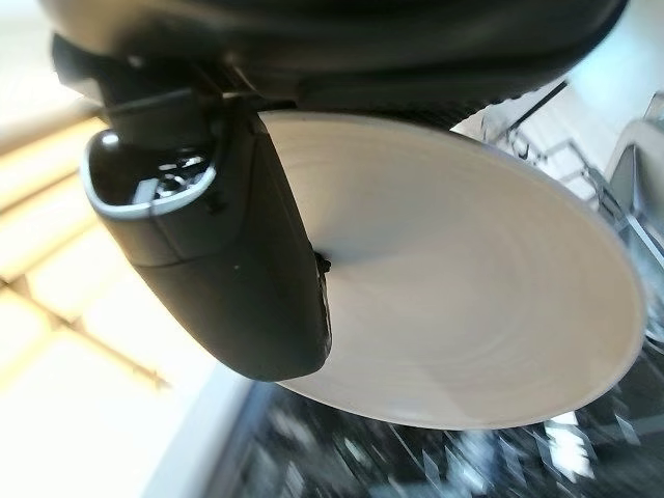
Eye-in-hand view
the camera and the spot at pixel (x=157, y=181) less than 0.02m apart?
no
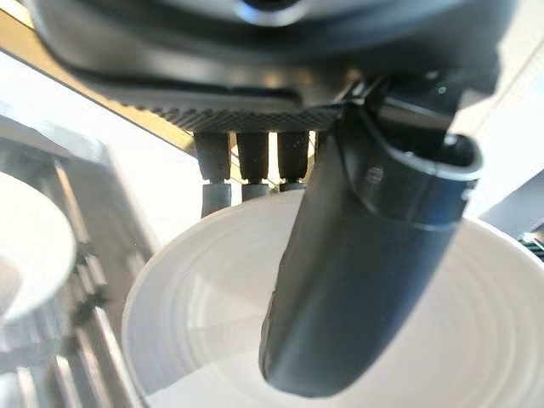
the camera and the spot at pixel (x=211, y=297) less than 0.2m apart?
yes
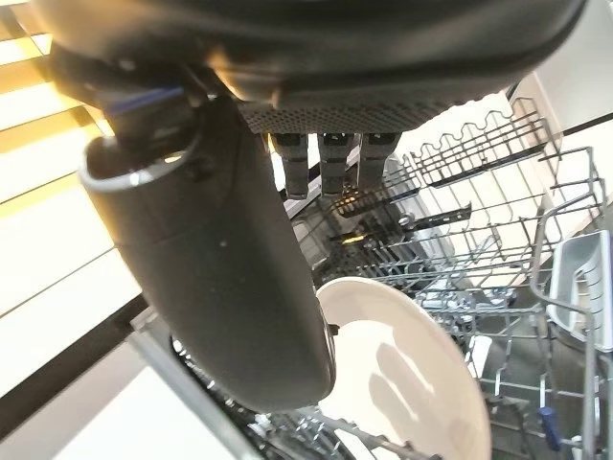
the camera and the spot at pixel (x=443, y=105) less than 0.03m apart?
no
